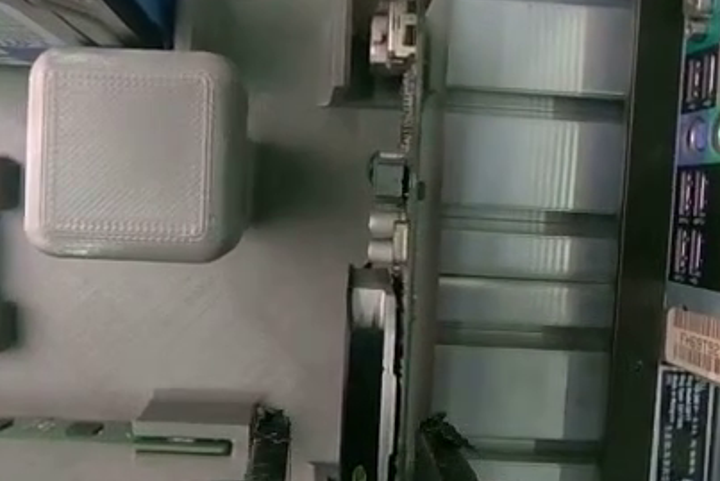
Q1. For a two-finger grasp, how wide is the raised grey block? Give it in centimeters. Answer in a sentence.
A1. To grasp the raised grey block, the gripper must open about 3.0 cm.

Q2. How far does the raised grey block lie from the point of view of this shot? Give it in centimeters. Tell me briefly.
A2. The depth at the raised grey block is 9.4 cm.

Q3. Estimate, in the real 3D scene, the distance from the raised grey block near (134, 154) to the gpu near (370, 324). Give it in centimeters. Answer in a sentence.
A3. The Euclidean distance from the raised grey block to the gpu measures 8.4 cm.

